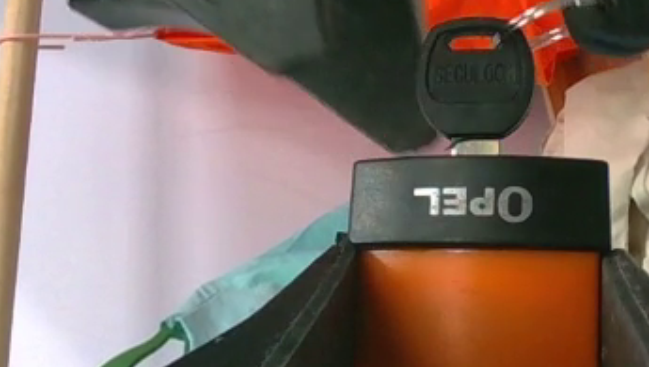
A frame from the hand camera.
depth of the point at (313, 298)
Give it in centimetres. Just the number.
11.7

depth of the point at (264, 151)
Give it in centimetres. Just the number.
88.0

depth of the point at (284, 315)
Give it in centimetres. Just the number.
11.0

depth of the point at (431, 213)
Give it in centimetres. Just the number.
13.5

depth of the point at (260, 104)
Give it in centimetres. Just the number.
90.3

